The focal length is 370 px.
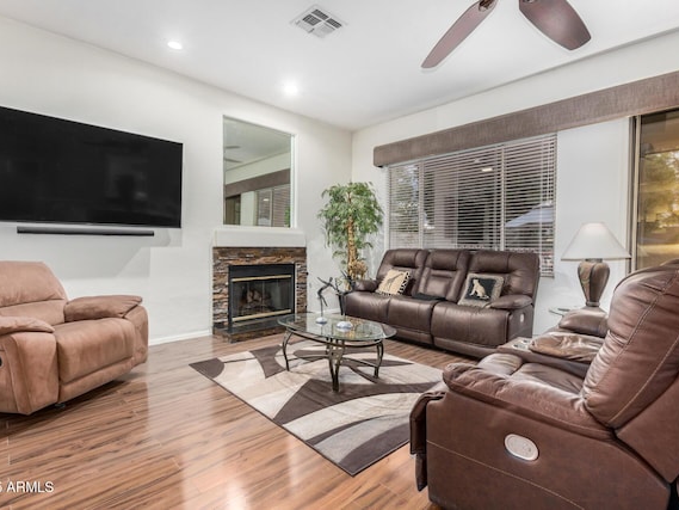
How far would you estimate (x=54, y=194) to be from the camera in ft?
10.5

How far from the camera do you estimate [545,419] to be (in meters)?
1.16

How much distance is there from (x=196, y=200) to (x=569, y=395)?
3.99 metres

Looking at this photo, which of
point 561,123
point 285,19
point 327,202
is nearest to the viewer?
point 285,19

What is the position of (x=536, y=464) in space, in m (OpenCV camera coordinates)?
(0.64, 0.68, 1.17)

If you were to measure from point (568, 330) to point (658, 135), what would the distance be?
222 centimetres

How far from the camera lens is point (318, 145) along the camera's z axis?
5.42 metres

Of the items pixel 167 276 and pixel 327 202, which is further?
pixel 327 202

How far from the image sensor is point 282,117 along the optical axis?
4988 millimetres

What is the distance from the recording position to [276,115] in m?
4.92

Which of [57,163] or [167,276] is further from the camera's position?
[167,276]

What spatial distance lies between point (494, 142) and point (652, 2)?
1.68 m

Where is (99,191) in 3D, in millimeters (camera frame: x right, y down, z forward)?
(-2188, -579, 3435)

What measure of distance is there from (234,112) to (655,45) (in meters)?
4.25

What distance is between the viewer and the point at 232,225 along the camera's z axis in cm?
456

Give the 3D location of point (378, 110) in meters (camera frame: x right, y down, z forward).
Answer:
(0.54, -1.96, 4.98)

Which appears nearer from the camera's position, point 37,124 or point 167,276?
point 37,124

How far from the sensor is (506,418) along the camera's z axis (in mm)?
1226

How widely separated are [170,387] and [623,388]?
9.00 feet

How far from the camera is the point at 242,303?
462cm

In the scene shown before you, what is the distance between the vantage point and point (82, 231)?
11.3 feet

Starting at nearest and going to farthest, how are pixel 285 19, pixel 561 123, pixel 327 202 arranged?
1. pixel 285 19
2. pixel 561 123
3. pixel 327 202

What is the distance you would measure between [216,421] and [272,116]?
12.7 ft
